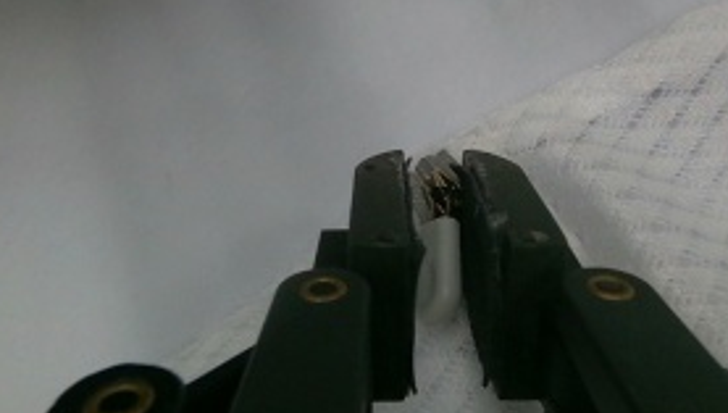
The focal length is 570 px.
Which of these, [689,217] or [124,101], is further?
[124,101]

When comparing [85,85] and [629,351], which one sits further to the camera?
[85,85]

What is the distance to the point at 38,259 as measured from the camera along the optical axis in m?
0.140

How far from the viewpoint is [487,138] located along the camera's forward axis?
0.381ft

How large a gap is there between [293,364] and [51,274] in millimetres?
101

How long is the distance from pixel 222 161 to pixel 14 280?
0.057m

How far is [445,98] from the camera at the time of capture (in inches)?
4.83

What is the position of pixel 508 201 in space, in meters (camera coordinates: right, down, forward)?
(0.021, -0.001, 0.081)

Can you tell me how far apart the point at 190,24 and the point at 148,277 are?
6.9 centimetres

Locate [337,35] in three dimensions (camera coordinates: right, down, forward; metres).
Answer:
(-0.006, -0.042, 0.138)

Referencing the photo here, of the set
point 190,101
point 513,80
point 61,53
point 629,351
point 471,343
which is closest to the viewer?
point 629,351

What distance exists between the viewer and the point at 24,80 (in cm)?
16.6

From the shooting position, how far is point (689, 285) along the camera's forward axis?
0.093m

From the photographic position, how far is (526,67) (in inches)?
4.71

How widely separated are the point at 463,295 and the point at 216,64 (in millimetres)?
92

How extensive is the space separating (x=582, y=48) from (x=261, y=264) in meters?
0.081

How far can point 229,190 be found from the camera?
131 mm

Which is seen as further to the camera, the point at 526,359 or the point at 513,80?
the point at 513,80

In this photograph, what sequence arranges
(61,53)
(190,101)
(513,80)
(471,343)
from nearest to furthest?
1. (471,343)
2. (513,80)
3. (190,101)
4. (61,53)

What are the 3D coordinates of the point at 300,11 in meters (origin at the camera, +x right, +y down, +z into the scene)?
(-0.016, -0.049, 0.144)

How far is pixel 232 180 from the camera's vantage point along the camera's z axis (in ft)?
0.431

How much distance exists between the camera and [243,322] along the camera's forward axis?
118 millimetres
